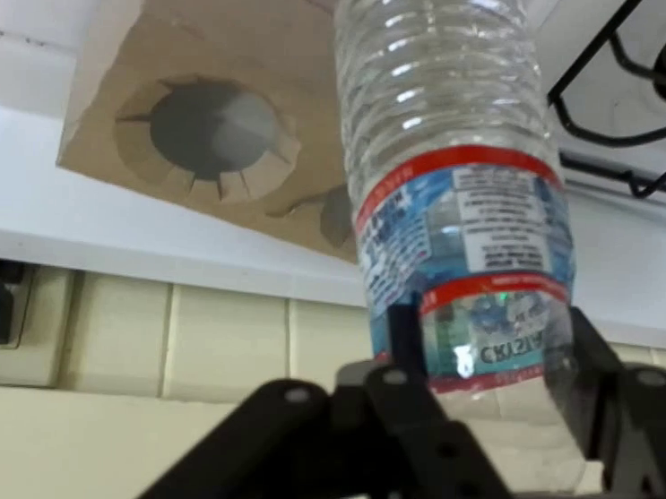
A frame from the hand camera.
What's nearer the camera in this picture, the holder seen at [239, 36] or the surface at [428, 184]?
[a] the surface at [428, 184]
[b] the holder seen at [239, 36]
a
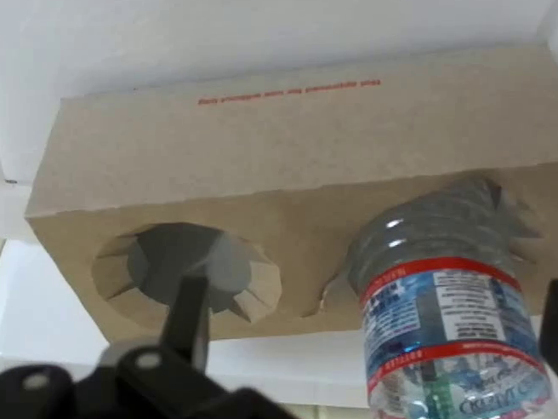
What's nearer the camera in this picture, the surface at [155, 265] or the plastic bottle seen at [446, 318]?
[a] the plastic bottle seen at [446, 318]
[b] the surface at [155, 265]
a
